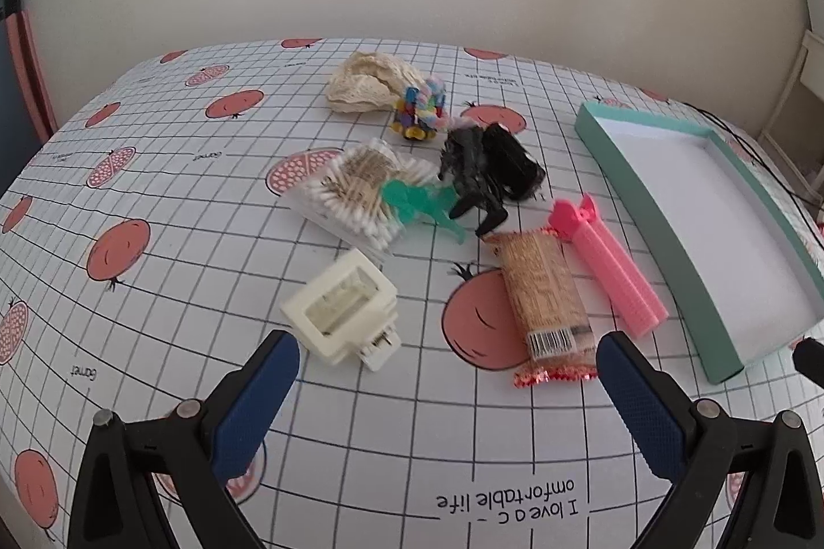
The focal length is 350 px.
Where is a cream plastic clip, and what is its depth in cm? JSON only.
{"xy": [343, 313], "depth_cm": 15.6}
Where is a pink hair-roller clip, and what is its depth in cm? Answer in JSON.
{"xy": [579, 225], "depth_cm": 21.4}
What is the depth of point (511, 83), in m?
0.399
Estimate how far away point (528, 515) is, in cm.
11.6
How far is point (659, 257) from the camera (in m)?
0.226
